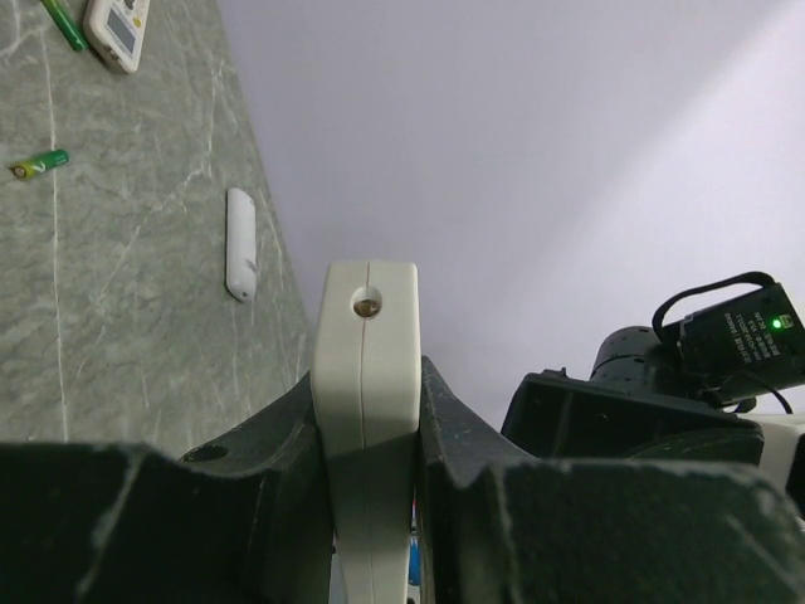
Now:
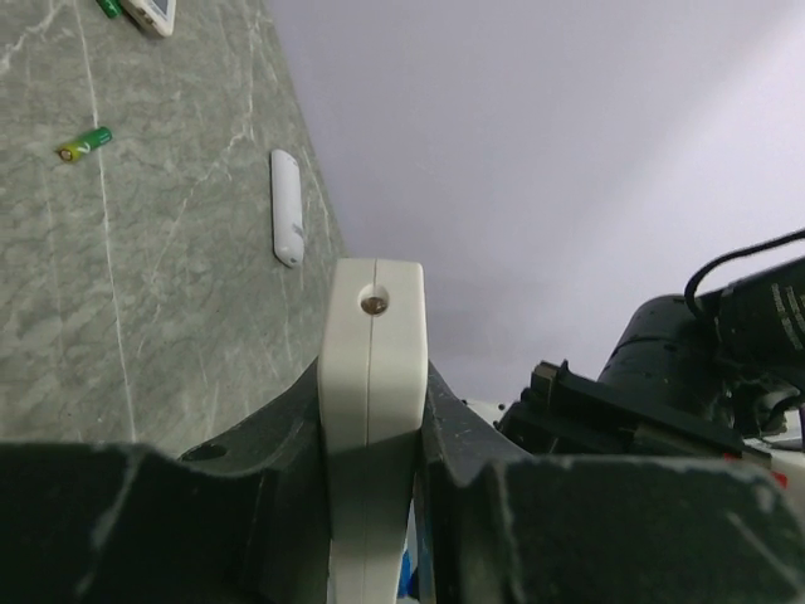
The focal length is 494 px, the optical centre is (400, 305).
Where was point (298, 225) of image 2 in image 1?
[252, 261]
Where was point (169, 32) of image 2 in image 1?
[133, 69]
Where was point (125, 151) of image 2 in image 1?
[80, 175]
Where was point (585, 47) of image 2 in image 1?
[525, 110]
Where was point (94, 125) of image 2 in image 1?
[51, 147]
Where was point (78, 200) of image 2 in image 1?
[28, 217]
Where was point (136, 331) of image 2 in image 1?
[78, 351]
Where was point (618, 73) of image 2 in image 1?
[555, 135]
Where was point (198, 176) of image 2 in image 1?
[153, 206]
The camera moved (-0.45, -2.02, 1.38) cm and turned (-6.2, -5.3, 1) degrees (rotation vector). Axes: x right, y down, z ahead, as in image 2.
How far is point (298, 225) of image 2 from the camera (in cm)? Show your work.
Same point in image 1: (252, 261)
Lens distortion: small
Without the rotation = (252, 261) rotated by (6.2, 5.3, -1) degrees = (298, 210)
Disparity in y = 210 - 225 = -15 px
Pixels from centre = 210 - 305 = -95 px
Depth = (focal length * move down - pixels from centre * move ahead) / disparity = (494 * (-2.02) - (-95) * 1.38) / (-15) = (-997.88 - (-131.1)) / (-15) = -866.78 / (-15) = 57.8 cm
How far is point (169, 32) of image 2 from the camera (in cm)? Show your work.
Same point in image 1: (133, 69)
Lens distortion: small
Without the rotation = (133, 69) rotated by (6.2, 5.3, -1) degrees = (171, 17)
Disparity in y = 17 - 32 = -15 px
Pixels from centre = 17 - 305 = -288 px
Depth = (focal length * move down - pixels from centre * move ahead) / disparity = (494 * (-2.02) - (-288) * 1.38) / (-15) = (-997.88 - (-397.44)) / (-15) = -600.44 / (-15) = 40.0 cm
